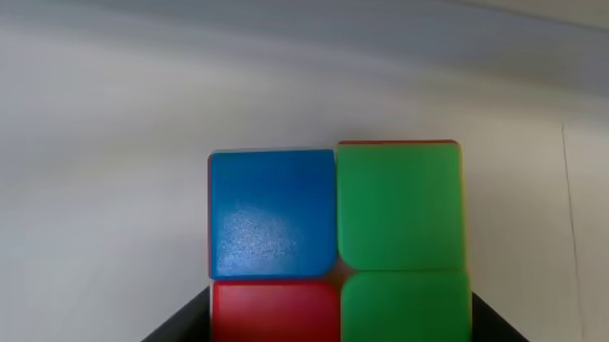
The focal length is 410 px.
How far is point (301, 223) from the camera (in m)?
0.079
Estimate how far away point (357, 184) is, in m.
0.080
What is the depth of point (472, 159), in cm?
17.9
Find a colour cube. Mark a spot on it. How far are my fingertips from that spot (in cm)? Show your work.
Where the fingertips would meet: at (342, 293), depth ≈ 9.9 cm
Colour cube: at (302, 207), depth ≈ 7.9 cm
Forward = object depth - fingertip depth = 7.9 - 9.9 = -2.0 cm
Right of the fingertips ≈ -0.8 cm
Down from the fingertips ≈ -2.3 cm
Distance = sqrt(forward^2 + right^2 + down^2) = sqrt((-2.0)^2 + (-0.8)^2 + (-2.3)^2) = 3.2 cm
